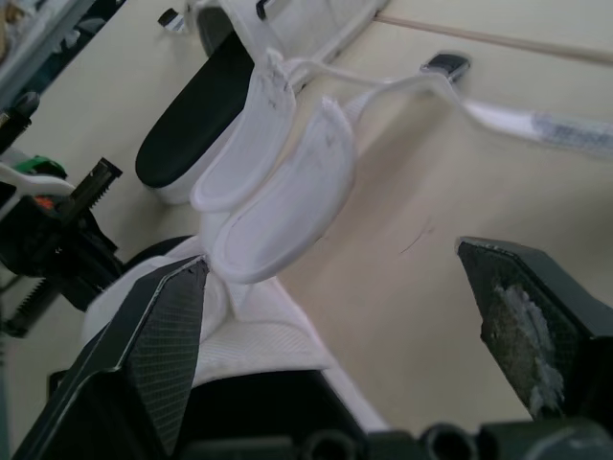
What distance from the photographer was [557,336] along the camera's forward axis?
0.063 meters

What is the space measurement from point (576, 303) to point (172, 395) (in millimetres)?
75

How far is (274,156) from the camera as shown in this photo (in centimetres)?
19.5

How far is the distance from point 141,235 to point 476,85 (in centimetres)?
24.5

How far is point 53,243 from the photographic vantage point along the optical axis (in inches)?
8.29

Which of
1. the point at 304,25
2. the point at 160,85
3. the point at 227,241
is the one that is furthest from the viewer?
the point at 160,85

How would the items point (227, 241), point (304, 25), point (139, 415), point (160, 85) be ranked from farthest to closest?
point (160, 85) → point (304, 25) → point (227, 241) → point (139, 415)

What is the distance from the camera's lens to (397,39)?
245 millimetres

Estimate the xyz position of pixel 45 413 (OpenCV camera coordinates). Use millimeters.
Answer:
(-40, 27, 56)

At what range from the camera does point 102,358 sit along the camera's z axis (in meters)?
0.060

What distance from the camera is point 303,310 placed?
0.182 meters

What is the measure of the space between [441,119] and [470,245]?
12.6 cm

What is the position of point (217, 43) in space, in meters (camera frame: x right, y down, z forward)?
(-0.074, -0.153, 0.300)

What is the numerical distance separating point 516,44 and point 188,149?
0.208m

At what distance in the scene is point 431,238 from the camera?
17.3 cm

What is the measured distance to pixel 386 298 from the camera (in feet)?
0.550

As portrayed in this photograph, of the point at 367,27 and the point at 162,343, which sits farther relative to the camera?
the point at 367,27

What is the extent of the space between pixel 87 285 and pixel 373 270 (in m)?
0.162

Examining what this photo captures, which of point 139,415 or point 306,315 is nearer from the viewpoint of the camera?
point 139,415

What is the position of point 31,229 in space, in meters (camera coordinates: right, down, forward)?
(-0.157, -0.002, 0.208)

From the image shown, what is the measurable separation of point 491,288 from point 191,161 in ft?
0.722

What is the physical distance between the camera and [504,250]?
0.265ft

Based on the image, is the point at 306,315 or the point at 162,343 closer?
the point at 162,343
